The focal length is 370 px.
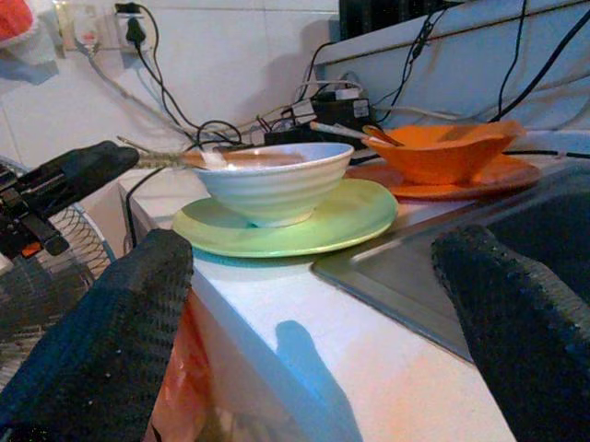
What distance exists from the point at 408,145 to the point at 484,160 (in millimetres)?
125

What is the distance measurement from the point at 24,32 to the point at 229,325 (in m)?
0.663

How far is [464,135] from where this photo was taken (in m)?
0.506

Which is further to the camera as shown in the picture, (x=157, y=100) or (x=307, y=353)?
(x=157, y=100)

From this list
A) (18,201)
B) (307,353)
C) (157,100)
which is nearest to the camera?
(307,353)

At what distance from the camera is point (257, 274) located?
275mm

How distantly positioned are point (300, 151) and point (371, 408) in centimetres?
31.2

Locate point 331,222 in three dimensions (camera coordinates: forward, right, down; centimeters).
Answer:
(34.1, 3.1, 0.7)

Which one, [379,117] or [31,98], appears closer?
[31,98]

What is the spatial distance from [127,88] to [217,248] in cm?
58.4

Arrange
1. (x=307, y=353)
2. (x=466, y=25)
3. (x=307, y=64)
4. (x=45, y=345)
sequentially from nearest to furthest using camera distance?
(x=45, y=345) → (x=307, y=353) → (x=466, y=25) → (x=307, y=64)

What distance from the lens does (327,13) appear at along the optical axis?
0.940 metres

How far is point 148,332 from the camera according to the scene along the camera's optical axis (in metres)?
0.071

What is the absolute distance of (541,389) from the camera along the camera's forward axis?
0.064 metres

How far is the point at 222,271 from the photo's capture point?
11.43 inches

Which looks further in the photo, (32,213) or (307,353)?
(32,213)

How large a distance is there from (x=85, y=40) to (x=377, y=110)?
0.587 meters

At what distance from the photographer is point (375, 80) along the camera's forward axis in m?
0.803

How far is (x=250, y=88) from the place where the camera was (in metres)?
0.877

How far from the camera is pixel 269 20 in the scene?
2.856 feet

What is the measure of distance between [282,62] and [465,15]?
449mm

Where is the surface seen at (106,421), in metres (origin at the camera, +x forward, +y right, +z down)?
(0.061, -0.032, 0.034)

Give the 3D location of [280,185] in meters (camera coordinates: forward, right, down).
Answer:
(0.302, -0.014, -0.024)
